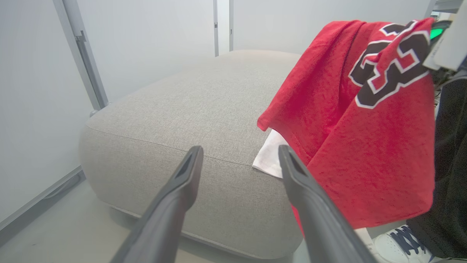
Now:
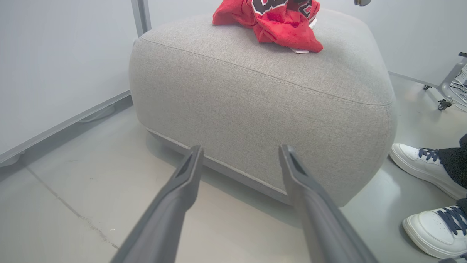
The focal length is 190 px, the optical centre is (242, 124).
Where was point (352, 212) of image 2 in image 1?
hidden
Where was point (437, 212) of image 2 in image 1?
[390, 234]
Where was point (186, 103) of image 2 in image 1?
[130, 182]
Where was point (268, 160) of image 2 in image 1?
[212, 225]
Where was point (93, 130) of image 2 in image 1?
[56, 207]
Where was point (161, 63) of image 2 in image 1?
[103, 149]
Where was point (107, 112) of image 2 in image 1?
[69, 184]
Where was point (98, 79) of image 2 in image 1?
[55, 157]
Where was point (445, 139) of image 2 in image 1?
hidden
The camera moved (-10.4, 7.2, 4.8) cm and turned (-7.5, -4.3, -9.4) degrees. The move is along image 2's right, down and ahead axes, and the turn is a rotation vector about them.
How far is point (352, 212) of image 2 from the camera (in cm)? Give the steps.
Same point in image 1: hidden, so can't triangulate
Depth by eye ≈ 48.8 cm
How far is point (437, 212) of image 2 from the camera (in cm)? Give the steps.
Same point in image 1: (390, 234)
Lens distortion: too large to triangulate
Depth by eye ≈ 43.6 cm
